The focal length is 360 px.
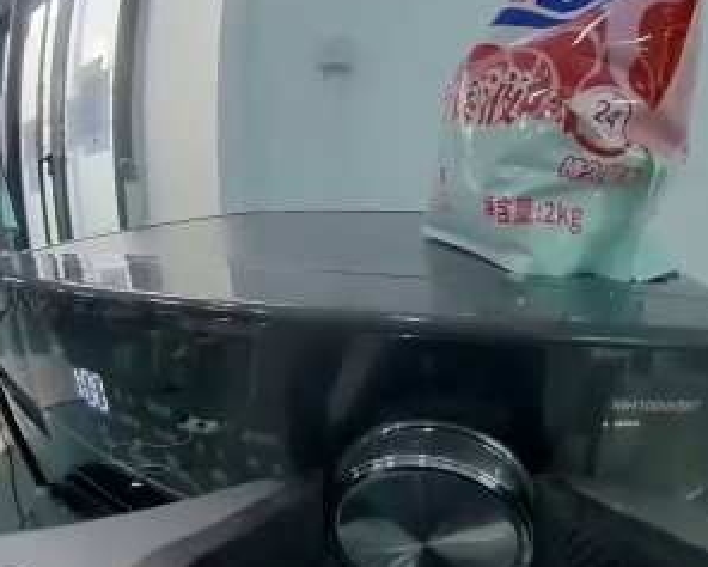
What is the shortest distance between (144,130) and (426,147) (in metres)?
1.564

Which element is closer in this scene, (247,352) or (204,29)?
(247,352)

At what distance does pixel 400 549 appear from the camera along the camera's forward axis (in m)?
0.095

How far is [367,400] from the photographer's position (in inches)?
4.28

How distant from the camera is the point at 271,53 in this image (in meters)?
0.942

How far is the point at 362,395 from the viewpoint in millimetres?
109

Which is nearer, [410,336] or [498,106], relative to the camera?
[410,336]

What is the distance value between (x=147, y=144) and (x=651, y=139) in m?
2.071

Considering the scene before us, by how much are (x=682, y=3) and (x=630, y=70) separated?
0.133 feet

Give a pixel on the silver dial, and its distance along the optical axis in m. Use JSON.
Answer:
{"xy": [431, 508], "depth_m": 0.091}

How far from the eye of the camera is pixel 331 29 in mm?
853

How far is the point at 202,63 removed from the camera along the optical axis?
143.5 cm

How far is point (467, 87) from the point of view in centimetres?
16.2

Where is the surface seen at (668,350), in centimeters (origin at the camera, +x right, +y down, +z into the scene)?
(8.0, 1.7, 7.0)

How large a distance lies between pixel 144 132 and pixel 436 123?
157.8cm

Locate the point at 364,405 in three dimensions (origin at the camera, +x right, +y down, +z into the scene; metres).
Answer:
(0.003, 0.038, 0.109)

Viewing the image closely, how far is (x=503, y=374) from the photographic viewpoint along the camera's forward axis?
0.098 meters

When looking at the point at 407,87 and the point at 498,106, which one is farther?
the point at 407,87
